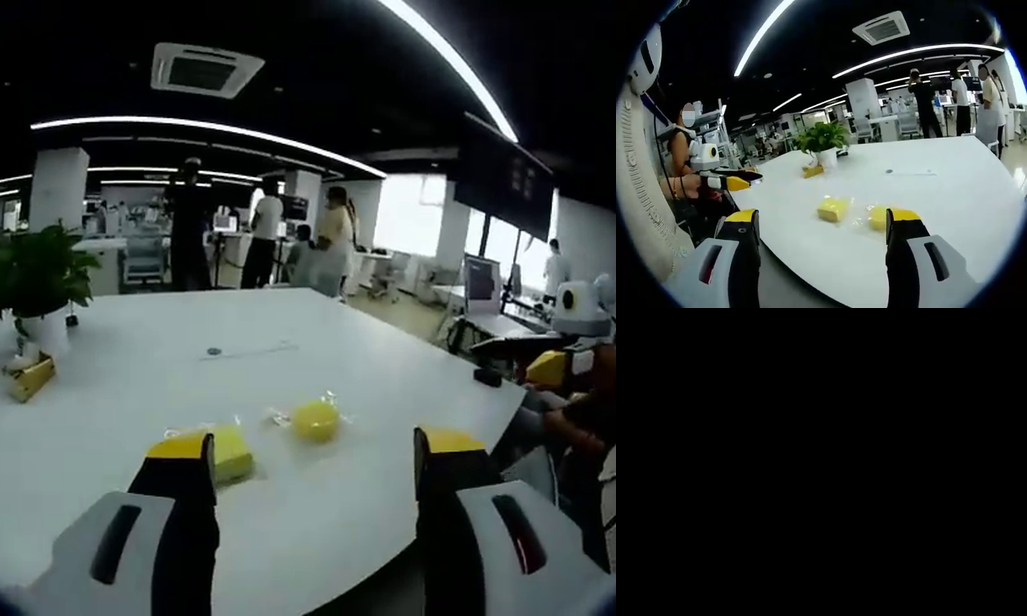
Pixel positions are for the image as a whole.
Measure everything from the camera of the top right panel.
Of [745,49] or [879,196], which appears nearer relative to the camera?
[879,196]

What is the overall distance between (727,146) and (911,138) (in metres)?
3.94

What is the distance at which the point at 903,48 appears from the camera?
8.051ft

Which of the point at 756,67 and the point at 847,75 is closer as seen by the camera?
the point at 756,67

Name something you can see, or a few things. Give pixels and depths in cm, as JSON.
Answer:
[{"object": "square block", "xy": [833, 207], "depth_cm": 42.6}]

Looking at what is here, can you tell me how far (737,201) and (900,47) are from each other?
4.59 metres

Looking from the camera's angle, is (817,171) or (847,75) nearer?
(817,171)

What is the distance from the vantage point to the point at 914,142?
0.92 metres

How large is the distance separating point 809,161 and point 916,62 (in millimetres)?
5663

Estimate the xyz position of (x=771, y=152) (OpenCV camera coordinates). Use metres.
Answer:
(-2.228, 0.026, 5.615)

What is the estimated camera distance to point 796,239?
363mm

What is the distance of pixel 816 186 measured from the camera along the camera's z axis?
71.8 cm

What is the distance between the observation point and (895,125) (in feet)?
9.57

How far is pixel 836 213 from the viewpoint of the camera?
0.40m

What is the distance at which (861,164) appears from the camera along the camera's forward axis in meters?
0.85

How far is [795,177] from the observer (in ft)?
3.10

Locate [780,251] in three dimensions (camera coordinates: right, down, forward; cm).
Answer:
(-12.7, 30.5, 31.9)

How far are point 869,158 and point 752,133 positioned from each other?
574.5 cm
